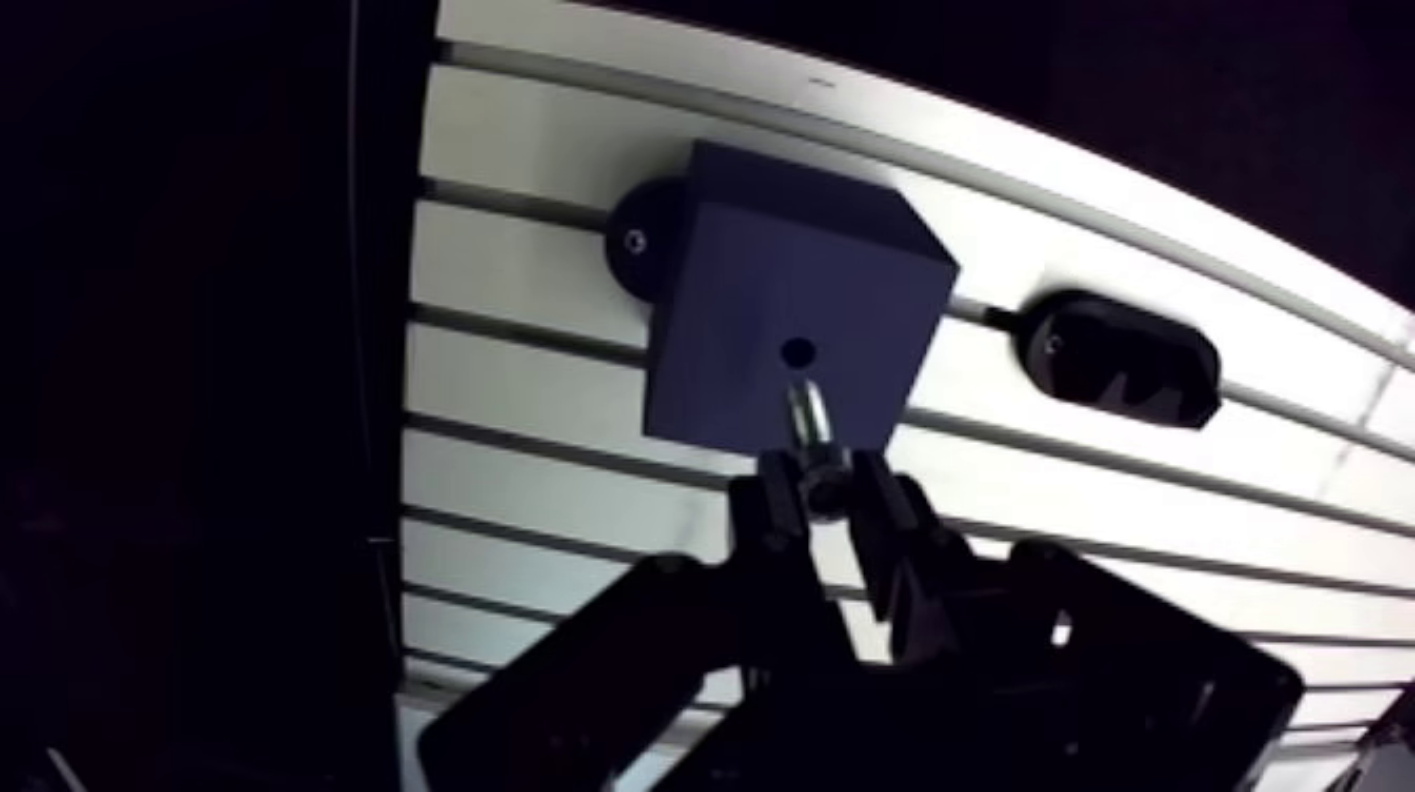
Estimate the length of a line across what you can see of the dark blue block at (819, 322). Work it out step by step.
True span ≈ 7.6 cm
Edge pixels: (670, 286), (928, 348)
Apparent span = sqrt((928 - 670)^2 + (348 - 286)^2) = 265 px
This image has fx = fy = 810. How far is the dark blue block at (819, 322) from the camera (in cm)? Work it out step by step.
Depth = focal length * true span / apparent span = 810 * 7.6 / 265 = 23.2 cm
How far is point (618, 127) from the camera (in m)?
0.261
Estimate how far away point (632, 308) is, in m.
0.297
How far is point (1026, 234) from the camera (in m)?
0.277
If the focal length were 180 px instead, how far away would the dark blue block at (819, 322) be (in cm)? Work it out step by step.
Depth = focal length * true span / apparent span = 180 * 7.6 / 265 = 5.2 cm
